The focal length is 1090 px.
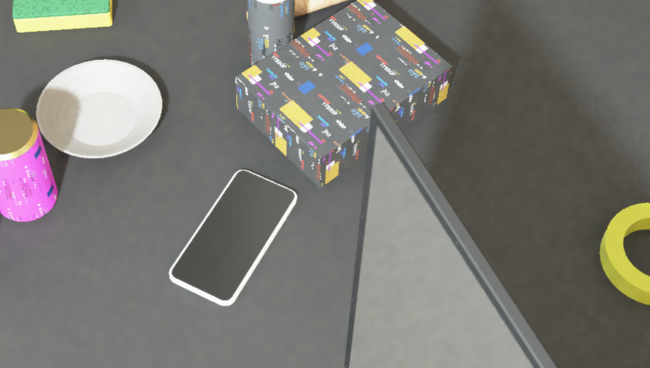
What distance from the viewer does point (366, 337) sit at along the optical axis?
841 mm

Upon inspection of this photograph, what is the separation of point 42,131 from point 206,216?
21.2 cm

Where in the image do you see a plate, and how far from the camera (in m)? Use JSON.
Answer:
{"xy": [99, 108], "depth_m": 1.261}

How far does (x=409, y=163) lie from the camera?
62.2 cm

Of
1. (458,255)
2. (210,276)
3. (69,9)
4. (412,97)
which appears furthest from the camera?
(69,9)

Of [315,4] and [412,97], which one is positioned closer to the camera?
[412,97]

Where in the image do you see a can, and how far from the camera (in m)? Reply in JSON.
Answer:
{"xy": [15, 164], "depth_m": 1.088}

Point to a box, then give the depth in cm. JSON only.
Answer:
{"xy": [340, 87], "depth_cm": 121.8}

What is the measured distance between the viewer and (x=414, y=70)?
123.6 centimetres

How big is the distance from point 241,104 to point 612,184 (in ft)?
1.408

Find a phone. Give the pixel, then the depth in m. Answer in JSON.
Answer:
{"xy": [233, 237], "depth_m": 1.165}

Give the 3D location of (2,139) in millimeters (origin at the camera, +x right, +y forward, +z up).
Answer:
(-321, 1088, 44)

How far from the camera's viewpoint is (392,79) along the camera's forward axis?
1.227 m

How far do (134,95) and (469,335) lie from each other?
0.732 metres

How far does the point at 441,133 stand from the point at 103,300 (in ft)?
1.397

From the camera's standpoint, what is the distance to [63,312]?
1.118 m

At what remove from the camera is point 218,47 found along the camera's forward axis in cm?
132.4

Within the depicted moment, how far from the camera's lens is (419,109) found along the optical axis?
125.7 cm

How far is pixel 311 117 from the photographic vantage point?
1194 mm

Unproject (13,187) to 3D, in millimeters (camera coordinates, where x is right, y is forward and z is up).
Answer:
(-319, 1118, -4)
